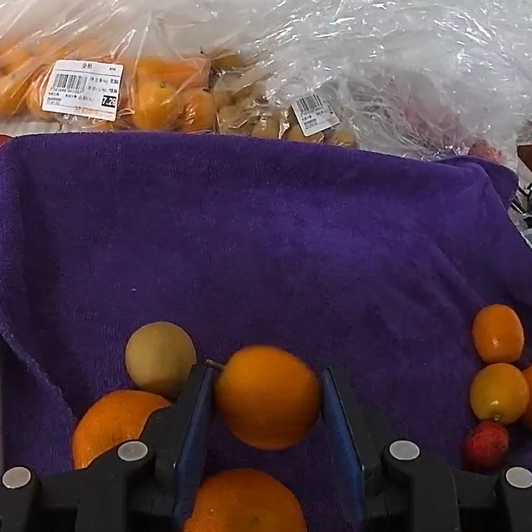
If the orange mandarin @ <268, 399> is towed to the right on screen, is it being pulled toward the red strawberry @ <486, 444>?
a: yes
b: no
a
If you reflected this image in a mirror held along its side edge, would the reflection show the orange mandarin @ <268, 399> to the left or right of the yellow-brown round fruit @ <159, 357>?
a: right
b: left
b
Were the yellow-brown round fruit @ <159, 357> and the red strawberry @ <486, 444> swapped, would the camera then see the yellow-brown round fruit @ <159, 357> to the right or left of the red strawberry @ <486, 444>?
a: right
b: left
a
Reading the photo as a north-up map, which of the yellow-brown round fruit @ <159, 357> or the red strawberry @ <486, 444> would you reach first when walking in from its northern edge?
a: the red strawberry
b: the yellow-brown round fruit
b
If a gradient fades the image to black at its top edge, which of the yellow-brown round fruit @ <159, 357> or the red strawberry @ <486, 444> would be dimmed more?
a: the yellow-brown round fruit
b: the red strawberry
a
